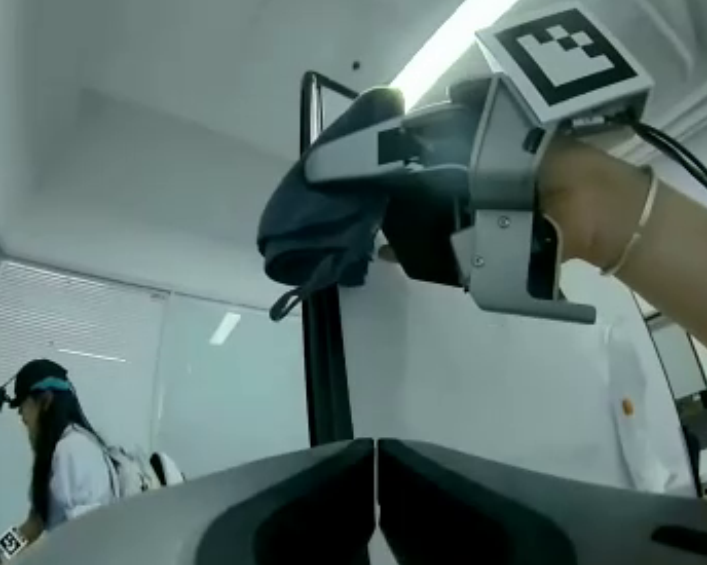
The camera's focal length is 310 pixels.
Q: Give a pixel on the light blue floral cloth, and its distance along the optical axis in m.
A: This photo doesn't show any light blue floral cloth.
Q: If I'm looking through this camera, how far away is point (235, 331)? Give it in m. Answer in a sentence.
A: Relative to the camera, point (235, 331) sits at a depth of 2.12 meters.
Q: Locate the cloth and estimate the distance from the camera (m).
A: (321, 224), 0.18 meters
Q: Estimate the distance that separates point (282, 19) and point (185, 313). Give it in m. Answer in a sentence.
A: In the real scene, point (282, 19) and point (185, 313) are separated by 2.09 meters, point to point.
